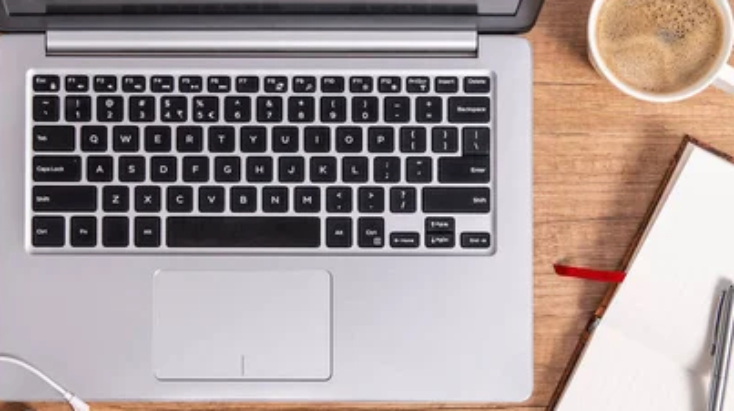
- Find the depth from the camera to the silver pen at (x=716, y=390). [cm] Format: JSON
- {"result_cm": 86.3}
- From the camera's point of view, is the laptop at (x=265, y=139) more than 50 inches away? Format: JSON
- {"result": false}
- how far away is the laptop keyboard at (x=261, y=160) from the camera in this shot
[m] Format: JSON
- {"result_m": 0.866}
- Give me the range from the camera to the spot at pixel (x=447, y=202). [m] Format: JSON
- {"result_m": 0.861}
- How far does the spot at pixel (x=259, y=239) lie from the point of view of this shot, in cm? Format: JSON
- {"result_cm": 86.6}
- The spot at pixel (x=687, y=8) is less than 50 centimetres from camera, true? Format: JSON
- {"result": false}
